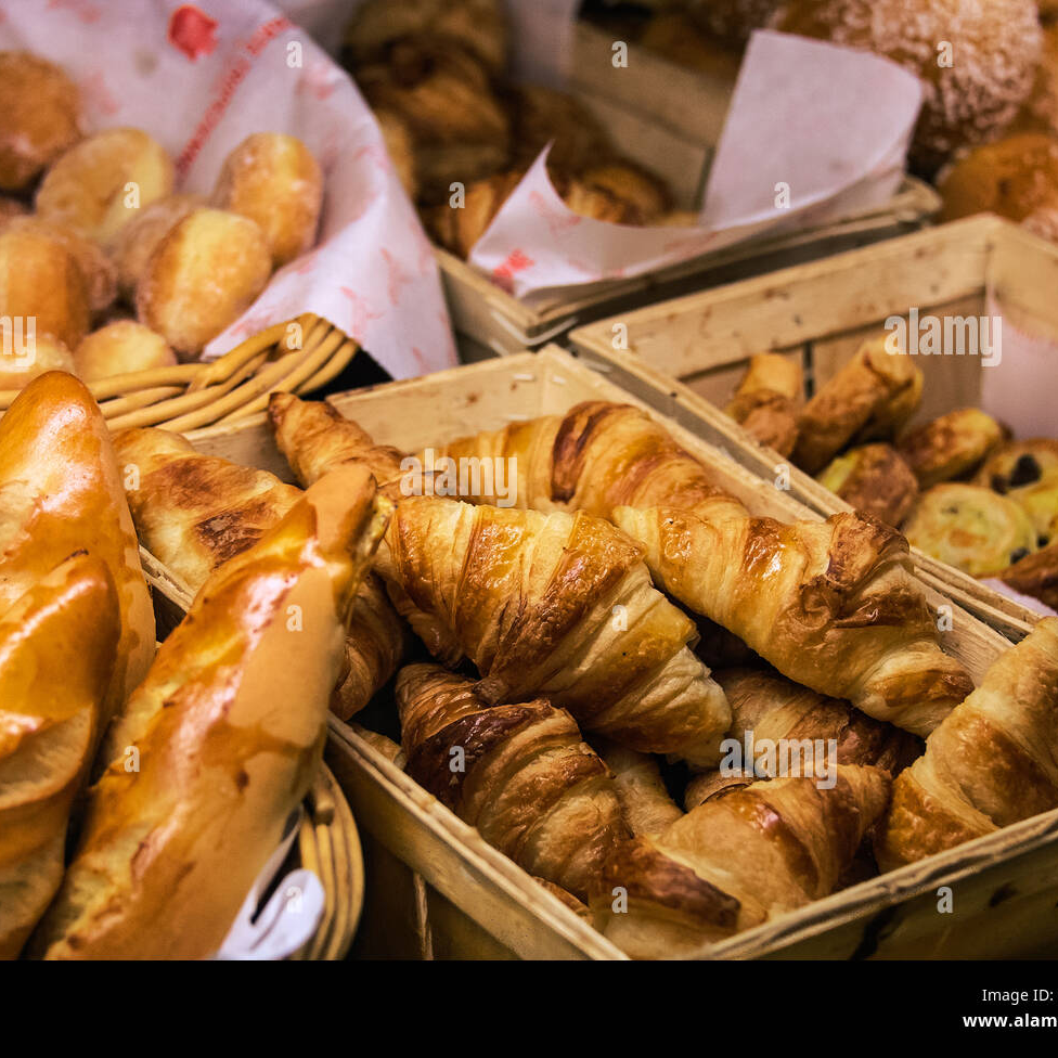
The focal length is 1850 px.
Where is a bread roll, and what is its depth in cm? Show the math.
Pixel: (217, 738)
Edge pixels: (106, 954), (360, 468)
Size in the image = sqrt((360 - 106)**2 + (954 - 468)**2) = 548 px
True size ~ 14.3 cm
Depth = focal length * true size / size in the image = 1850 * 14.3 / 548 = 48.3 cm
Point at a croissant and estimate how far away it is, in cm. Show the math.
Pixel: (745, 558)
Edge pixels: (508, 427), (969, 689)
Size in the image = sqrt((969 - 508)**2 + (689 - 427)**2) = 530 px
True size ~ 16.3 cm
Depth = focal length * true size / size in the image = 1850 * 16.3 / 530 = 56.9 cm
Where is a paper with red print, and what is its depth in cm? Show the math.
Pixel: (756, 158)
Edge pixels: (494, 276), (921, 90)
Size in the image = sqrt((921 - 494)**2 + (276 - 90)**2) = 466 px
True size ~ 21.1 cm
Depth = focal length * true size / size in the image = 1850 * 21.1 / 466 = 83.8 cm
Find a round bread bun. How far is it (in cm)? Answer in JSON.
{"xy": [1034, 184], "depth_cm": 87.3}
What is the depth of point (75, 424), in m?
0.545
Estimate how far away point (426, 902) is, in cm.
53.8
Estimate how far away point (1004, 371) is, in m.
0.839
